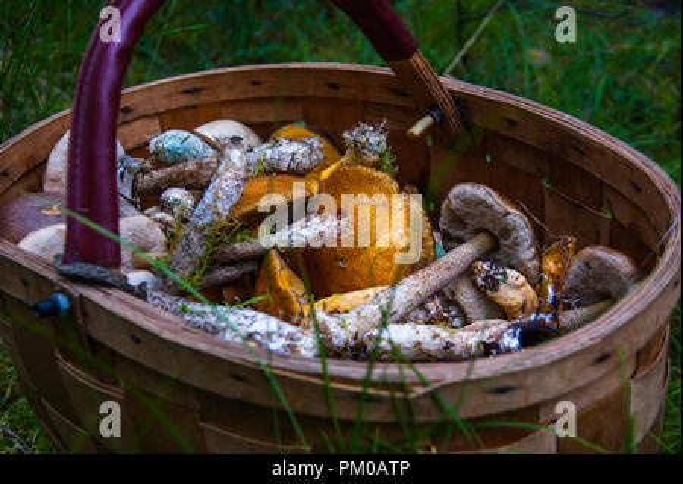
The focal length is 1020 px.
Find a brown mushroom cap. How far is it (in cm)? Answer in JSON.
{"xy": [494, 220], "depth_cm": 57.8}
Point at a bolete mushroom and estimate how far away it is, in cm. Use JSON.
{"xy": [369, 223], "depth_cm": 57.3}
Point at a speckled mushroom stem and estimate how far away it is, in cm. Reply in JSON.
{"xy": [401, 296], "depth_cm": 55.1}
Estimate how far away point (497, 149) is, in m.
0.663
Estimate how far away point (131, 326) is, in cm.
47.5
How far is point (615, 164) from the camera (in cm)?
57.4
